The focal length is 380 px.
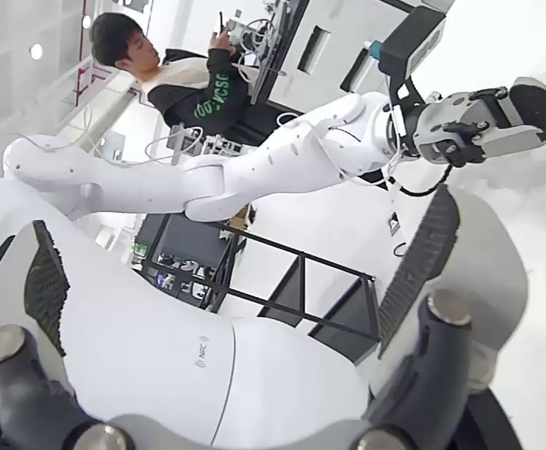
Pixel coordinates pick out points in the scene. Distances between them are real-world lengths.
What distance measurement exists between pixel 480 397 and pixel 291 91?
1056 millimetres

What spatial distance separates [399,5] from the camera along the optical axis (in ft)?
2.707

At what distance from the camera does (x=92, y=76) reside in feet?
20.178

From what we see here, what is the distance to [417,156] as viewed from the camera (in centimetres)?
44.5

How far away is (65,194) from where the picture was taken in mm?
538

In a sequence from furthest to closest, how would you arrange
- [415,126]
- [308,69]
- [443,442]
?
[308,69] > [415,126] > [443,442]

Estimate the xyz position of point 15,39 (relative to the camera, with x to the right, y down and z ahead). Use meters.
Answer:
(-3.610, -2.573, 4.745)

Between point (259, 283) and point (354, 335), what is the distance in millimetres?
2145

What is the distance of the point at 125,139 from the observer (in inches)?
231.79

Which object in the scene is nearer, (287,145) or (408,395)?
(408,395)

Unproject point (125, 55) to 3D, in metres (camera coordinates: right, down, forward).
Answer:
(-0.535, -0.604, 1.263)

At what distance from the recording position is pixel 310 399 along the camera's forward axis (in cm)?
45.4

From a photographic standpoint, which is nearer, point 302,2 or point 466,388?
point 466,388

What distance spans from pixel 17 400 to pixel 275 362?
0.418 metres

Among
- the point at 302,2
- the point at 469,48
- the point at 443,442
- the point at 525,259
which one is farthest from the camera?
the point at 302,2

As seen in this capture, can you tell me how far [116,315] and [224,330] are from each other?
5.13 inches

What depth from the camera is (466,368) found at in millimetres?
74

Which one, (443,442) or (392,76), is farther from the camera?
(392,76)

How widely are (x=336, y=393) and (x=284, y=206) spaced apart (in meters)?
3.996

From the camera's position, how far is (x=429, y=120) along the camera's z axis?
15.59 inches

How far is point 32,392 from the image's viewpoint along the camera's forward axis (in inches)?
2.64

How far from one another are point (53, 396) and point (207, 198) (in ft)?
1.978

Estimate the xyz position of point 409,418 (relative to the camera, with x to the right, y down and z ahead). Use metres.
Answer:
(0.023, 0.033, 0.067)
